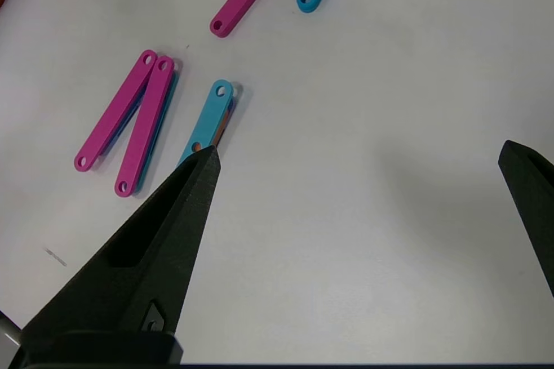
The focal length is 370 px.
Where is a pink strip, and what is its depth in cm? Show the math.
Pixel: (124, 99)
Endpoints: (78, 171), (154, 52)
Size in the image = sqrt((154 - 78)^2 + (171 - 52)^2) = 141 px
Real size: about 13.0 cm
Depth = focal length * real size / size in the image = 370 * 13.0 / 141 = 34.1 cm
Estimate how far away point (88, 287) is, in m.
0.07
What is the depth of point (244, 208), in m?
0.29
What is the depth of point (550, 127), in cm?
23.4
